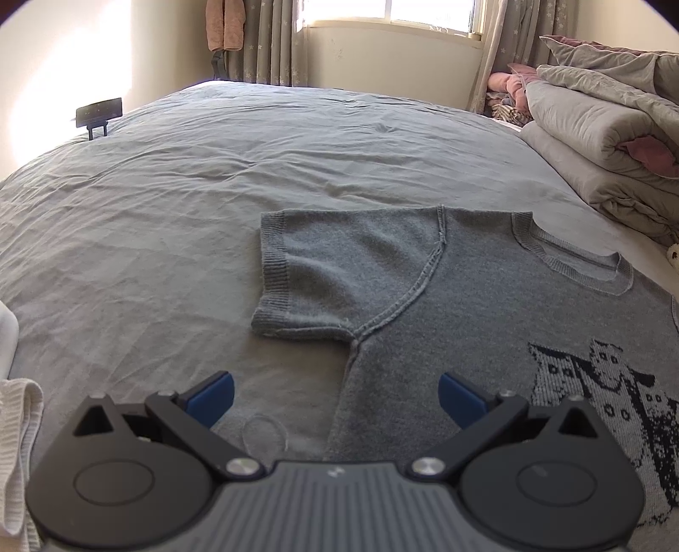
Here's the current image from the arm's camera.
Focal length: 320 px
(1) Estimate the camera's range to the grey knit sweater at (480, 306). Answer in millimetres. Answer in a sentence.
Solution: Along the camera's viewing axis, the grey knit sweater at (480, 306) is 227 millimetres out.
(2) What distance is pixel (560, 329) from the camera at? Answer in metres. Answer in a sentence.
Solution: The estimated depth of pixel (560, 329) from the camera is 0.212 metres.
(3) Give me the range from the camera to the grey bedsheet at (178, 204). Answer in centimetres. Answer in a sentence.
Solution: In this image, the depth of the grey bedsheet at (178, 204) is roughly 32.4 centimetres.
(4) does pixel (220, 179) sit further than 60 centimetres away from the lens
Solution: nope
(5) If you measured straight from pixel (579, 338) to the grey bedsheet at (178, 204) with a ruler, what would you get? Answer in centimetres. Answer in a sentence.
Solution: Going straight from pixel (579, 338) to the grey bedsheet at (178, 204) covers 42.7 centimetres.
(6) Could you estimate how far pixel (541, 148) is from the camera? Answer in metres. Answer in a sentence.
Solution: From where the picture was taken, pixel (541, 148) is about 0.688 metres away.
